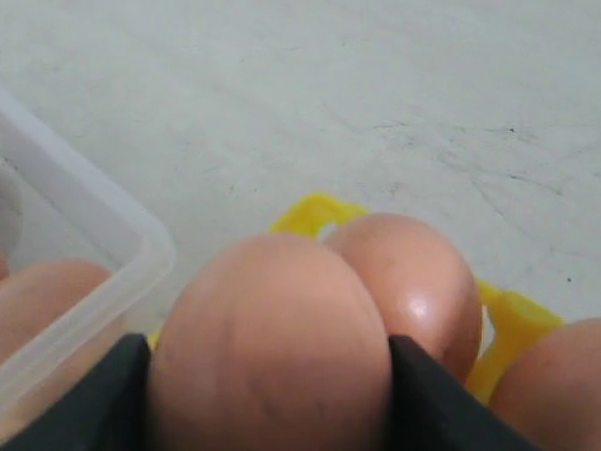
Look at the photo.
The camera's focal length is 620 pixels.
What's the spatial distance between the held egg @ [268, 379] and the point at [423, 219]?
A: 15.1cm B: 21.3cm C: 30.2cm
A
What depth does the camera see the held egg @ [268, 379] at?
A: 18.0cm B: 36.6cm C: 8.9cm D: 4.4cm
C
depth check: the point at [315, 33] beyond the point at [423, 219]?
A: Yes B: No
A
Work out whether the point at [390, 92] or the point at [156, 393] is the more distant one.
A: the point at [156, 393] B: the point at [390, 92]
B
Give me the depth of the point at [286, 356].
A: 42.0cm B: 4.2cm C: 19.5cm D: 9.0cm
D
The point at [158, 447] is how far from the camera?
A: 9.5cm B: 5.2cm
A
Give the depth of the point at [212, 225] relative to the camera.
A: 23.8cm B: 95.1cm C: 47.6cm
A
